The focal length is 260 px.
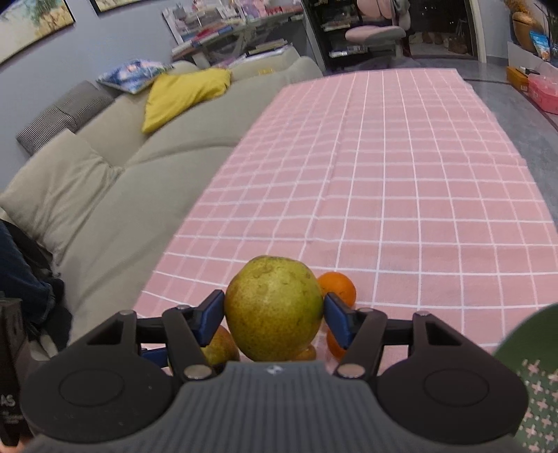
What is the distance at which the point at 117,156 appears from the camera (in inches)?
37.90

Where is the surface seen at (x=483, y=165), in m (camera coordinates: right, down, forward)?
(0.323, -0.109, 0.302)

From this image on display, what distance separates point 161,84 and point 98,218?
2.807 ft

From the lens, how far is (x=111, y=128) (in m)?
0.96

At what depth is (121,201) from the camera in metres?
0.67

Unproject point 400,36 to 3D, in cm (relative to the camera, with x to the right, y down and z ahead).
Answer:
(90.7, -145.8, 134.3)

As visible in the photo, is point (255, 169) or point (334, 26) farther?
point (334, 26)

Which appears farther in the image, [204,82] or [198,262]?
[204,82]

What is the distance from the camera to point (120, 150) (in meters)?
0.98

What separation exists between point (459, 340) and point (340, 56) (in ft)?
8.76

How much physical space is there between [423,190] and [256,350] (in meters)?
0.32

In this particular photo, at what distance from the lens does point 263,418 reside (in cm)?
4.2

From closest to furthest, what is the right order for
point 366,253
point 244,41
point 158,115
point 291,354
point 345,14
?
point 291,354
point 366,253
point 158,115
point 244,41
point 345,14

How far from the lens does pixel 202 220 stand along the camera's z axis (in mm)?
457

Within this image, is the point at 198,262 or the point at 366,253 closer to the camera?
the point at 366,253

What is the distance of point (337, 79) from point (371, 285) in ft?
2.46

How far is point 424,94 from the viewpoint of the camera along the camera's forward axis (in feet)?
1.65

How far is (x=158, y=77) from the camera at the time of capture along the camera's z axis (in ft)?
3.68

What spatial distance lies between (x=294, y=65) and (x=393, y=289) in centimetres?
131.4

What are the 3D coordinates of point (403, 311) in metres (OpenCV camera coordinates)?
(0.126, 0.076, 0.230)

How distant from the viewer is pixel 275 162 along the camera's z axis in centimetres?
49.8

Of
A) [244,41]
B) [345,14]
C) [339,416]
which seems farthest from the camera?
[345,14]

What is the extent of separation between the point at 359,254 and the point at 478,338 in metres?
0.17
